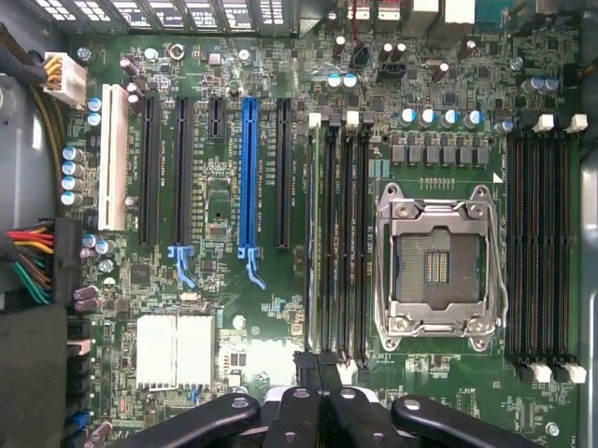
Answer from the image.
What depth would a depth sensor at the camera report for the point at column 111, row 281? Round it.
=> 23 cm.
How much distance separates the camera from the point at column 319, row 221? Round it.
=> 23 cm.
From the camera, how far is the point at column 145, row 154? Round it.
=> 22 cm.
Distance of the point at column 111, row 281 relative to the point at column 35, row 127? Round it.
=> 10 cm.
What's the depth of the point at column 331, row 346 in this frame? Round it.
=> 22 cm.
